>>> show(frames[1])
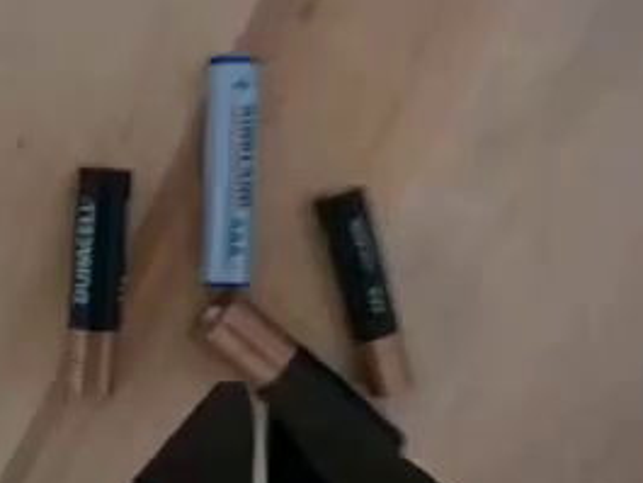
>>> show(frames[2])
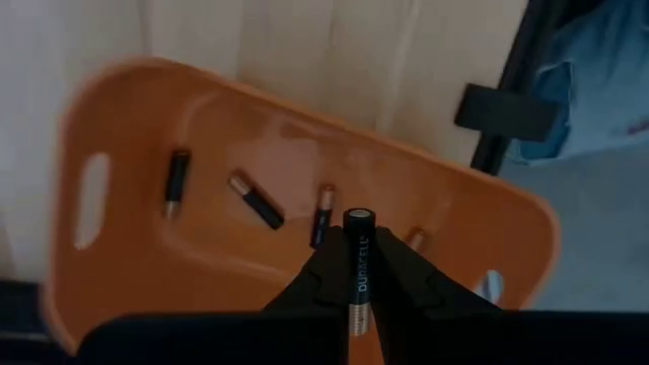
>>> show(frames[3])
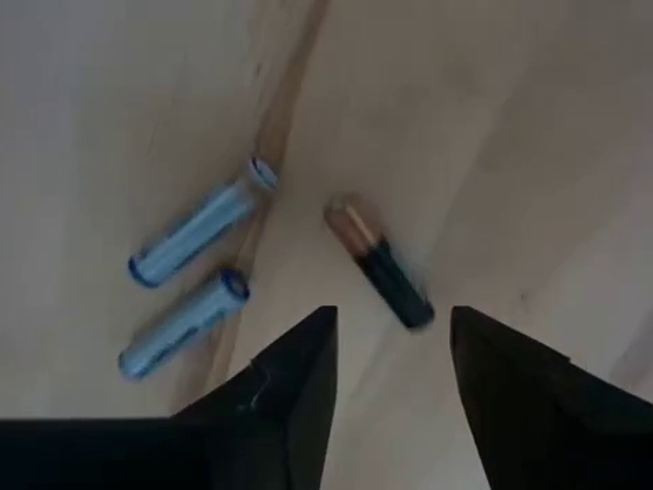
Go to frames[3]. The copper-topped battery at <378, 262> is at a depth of 4.7 inches.
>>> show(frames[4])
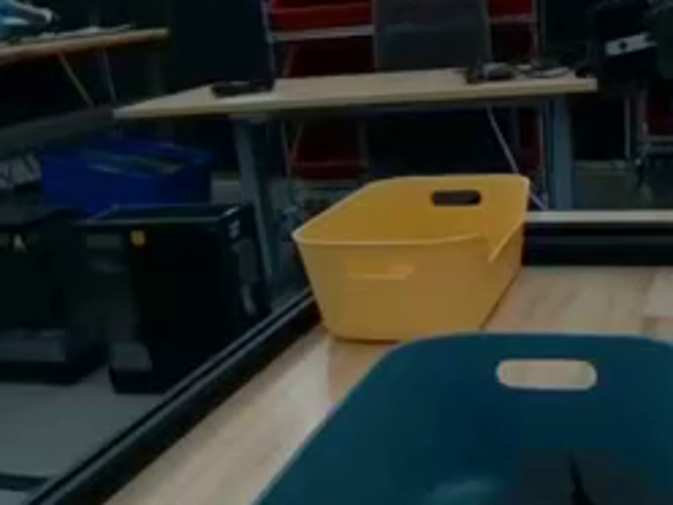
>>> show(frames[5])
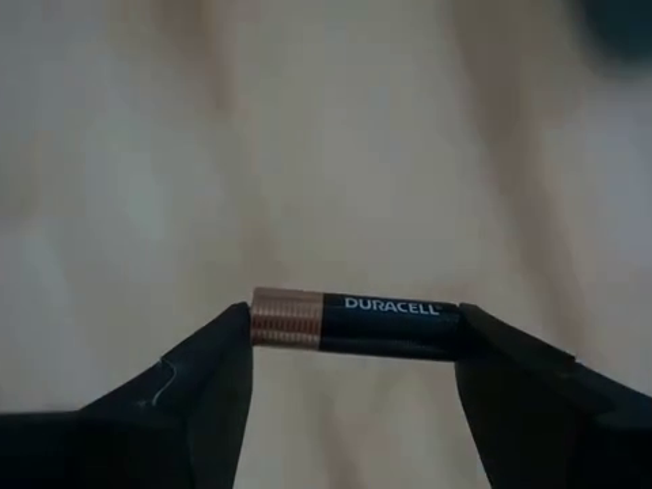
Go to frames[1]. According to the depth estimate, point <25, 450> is 5.7 inches from the camera.
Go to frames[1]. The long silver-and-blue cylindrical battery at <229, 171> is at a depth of 5.8 inches.
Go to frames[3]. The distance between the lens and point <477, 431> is 3.4 inches.
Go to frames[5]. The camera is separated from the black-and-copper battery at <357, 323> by 3.8 inches.
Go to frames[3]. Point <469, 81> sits 4.0 inches from the camera.
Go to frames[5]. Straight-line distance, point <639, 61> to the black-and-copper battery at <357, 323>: 9.4 inches.
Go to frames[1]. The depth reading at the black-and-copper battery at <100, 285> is 5.6 inches.
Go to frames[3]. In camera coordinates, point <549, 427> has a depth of 2.4 inches.
